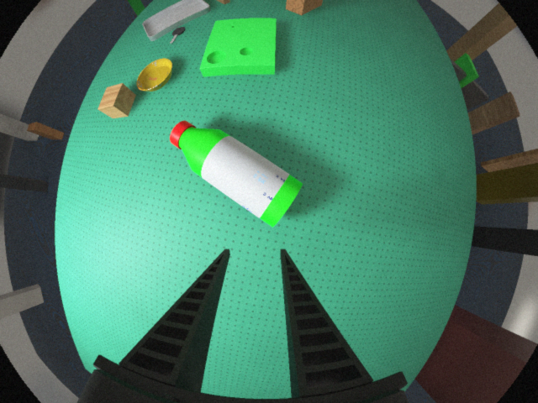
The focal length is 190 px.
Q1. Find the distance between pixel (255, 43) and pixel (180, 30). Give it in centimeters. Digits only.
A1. 16.8

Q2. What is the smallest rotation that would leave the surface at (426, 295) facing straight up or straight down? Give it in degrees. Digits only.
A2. 0

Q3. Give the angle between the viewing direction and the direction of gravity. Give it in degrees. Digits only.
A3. 2

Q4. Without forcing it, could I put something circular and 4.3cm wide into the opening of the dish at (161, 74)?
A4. Yes

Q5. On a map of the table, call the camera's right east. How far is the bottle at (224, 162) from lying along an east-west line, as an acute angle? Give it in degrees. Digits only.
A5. 34

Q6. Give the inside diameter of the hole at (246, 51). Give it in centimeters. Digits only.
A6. 1.8

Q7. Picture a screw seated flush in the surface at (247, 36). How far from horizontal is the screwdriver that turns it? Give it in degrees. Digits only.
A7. 90

